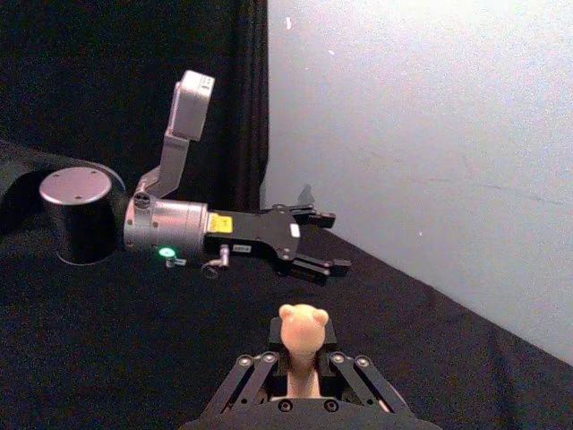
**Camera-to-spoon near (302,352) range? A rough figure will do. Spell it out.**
fourteen centimetres

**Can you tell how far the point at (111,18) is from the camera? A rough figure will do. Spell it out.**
seventy-seven centimetres

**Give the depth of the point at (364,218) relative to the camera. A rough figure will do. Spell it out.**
sixty-eight centimetres

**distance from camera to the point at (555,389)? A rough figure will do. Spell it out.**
thirty-six centimetres

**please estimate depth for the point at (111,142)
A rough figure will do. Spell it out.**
eighty-four centimetres

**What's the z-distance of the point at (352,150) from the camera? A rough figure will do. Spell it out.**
sixty-nine centimetres

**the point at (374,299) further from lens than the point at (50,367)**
yes

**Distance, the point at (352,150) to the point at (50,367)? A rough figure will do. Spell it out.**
fifty-seven centimetres

